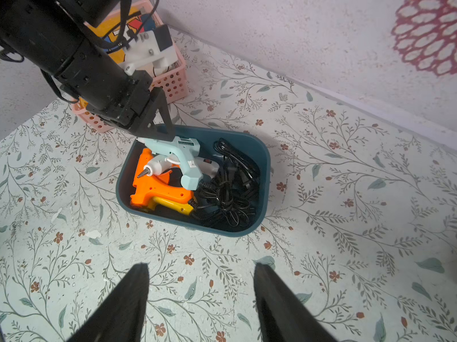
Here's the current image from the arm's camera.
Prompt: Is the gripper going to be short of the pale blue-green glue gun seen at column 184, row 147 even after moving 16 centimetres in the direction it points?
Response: yes

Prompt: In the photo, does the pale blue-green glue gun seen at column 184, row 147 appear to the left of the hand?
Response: yes

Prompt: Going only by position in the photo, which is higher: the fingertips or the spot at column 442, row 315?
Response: the fingertips

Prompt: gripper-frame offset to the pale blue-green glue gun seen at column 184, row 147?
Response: 2.9 centimetres to the left, then 2.9 centimetres down, then 24.3 centimetres forward

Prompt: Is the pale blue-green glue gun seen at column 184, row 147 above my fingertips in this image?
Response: yes

